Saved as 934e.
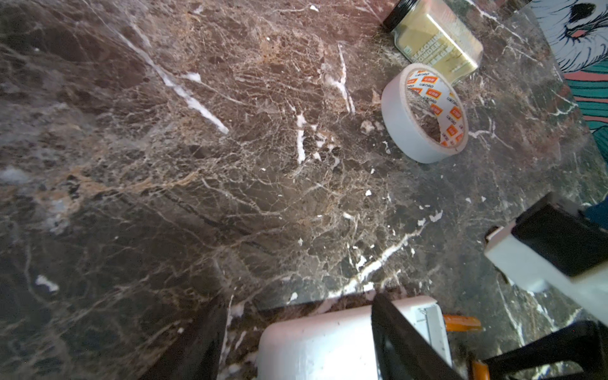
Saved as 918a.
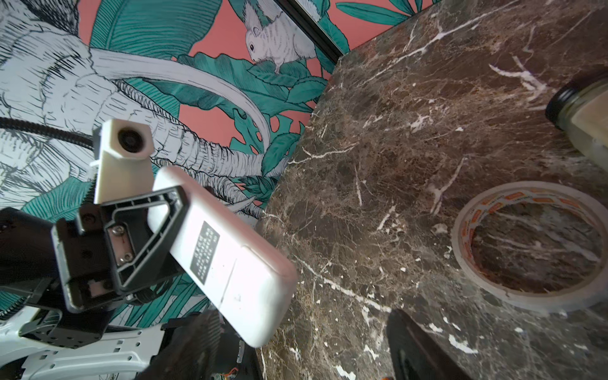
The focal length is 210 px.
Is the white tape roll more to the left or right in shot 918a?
right
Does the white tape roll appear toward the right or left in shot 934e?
right
